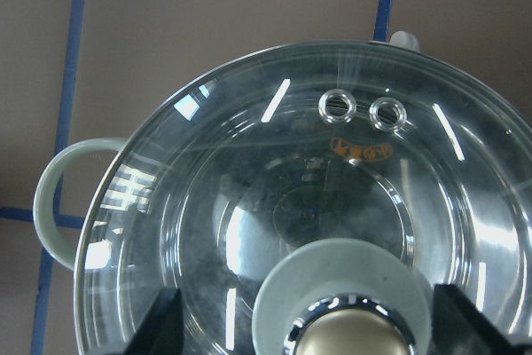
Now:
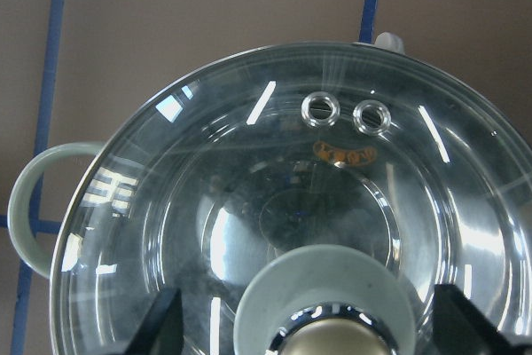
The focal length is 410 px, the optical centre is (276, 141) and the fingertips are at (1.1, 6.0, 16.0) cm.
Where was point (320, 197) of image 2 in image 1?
[334, 194]
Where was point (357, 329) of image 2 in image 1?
[373, 320]
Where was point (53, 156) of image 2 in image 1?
[75, 152]
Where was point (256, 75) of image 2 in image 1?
[272, 74]
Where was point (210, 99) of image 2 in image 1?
[229, 97]
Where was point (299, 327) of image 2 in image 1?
[316, 318]
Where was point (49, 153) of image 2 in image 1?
[72, 149]
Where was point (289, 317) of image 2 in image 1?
[307, 308]
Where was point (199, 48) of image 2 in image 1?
[216, 47]
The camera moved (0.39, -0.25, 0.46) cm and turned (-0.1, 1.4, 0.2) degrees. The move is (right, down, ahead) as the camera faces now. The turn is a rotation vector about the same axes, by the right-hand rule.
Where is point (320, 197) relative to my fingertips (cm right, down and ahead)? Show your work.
In image 1: (334, 194)
Lens distortion: small
With the camera's turn undone = (334, 194) rotated by (0.1, -1.4, -0.2) degrees = (324, 193)
Shift in x = 324 - 320 = 4 px, too small to triangulate
Estimated depth ~ 26.2 cm
Right of the camera = (x - centre x) * depth / focal length = (320 - 276) * 26.2 / 410 = 2.8 cm
Down from the camera = (y - centre y) * depth / focal length = (197 - 141) * 26.2 / 410 = 3.6 cm
From the fingertips = (right, down, depth) - fingertips = (2.8, 3.6, 26.2) - (1.1, 6.0, 16.0) = (1.7, -2.4, 10.2) cm
Between the fingers? no
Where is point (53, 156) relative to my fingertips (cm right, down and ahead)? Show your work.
In image 1: (75, 152)
Lens distortion: small
With the camera's turn undone = (75, 152) rotated by (0.1, -1.4, -0.2) degrees = (62, 152)
Shift in x = 62 - 53 = 9 px, too small to triangulate
Estimated depth ~ 20.5 cm
Right of the camera = (x - centre x) * depth / focal length = (53 - 276) * 20.5 / 410 = -11.2 cm
Down from the camera = (y - centre y) * depth / focal length = (156 - 141) * 20.5 / 410 = 0.8 cm
From the fingertips = (right, down, depth) - fingertips = (-11.2, 0.8, 20.5) - (1.1, 6.0, 16.0) = (-12.3, -5.2, 4.5) cm
Between the fingers? no
